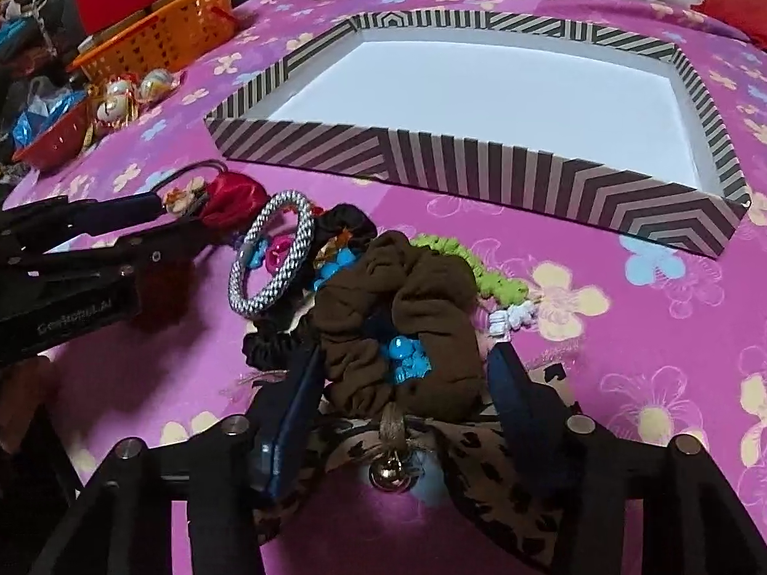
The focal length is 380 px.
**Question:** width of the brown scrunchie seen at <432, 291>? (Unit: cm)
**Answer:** about 4.7 centimeters

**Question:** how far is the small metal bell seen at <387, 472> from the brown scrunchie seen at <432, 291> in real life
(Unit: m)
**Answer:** about 0.060 meters

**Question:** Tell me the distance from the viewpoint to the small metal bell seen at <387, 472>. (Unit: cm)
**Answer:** about 10.6 centimeters

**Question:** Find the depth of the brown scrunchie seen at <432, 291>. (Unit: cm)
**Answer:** about 11.5 centimeters

